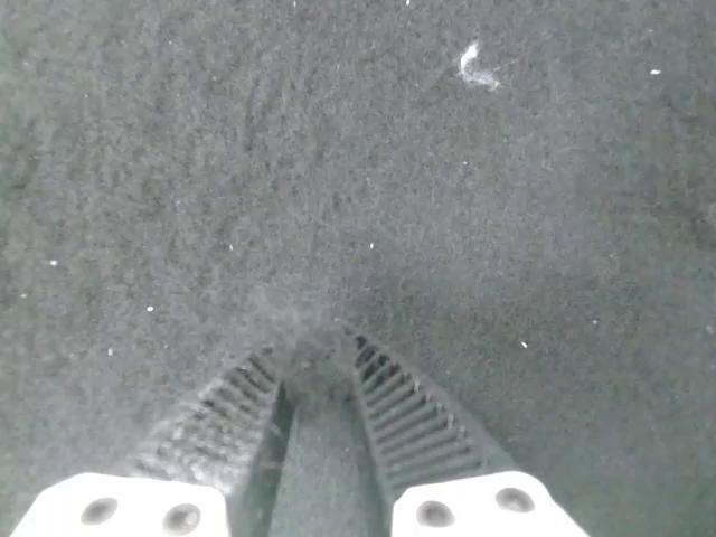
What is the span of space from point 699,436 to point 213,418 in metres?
0.123

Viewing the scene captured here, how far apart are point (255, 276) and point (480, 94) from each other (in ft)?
0.260

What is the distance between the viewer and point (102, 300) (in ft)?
0.460

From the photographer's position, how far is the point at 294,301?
0.450 ft

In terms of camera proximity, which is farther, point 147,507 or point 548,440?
point 548,440

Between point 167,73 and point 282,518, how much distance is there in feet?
0.414

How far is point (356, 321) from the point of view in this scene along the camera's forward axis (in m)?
0.135

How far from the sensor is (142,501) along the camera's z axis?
0.075 meters

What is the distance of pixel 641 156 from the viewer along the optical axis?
0.137m

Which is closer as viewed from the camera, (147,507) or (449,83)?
(147,507)

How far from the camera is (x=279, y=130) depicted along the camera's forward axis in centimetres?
14.1

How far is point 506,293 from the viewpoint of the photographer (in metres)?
0.136

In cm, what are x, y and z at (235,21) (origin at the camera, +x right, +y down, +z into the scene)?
(-3.3, -6.7, 14.4)

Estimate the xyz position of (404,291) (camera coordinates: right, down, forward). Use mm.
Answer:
(14, 8, 137)

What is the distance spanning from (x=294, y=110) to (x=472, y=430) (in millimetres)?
95

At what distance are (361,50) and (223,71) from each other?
0.039m

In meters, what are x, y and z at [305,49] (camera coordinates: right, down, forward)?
(-0.013, -0.059, 0.142)

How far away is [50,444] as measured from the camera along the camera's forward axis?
13.9cm

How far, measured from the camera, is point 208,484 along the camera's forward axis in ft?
0.270
